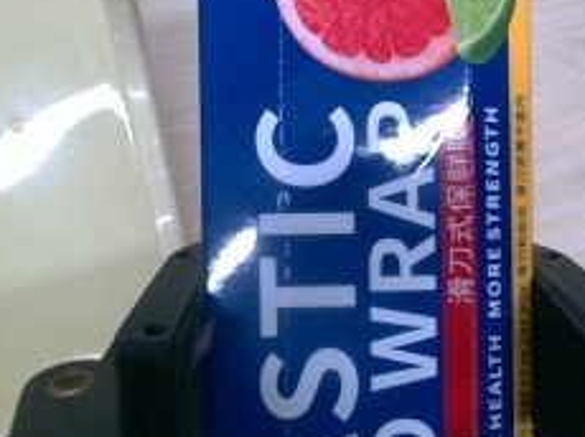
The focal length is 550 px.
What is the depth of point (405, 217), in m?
0.084
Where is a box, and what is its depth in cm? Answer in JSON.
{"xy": [364, 36], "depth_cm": 8.4}
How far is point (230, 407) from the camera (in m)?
0.083
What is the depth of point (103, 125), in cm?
32.6
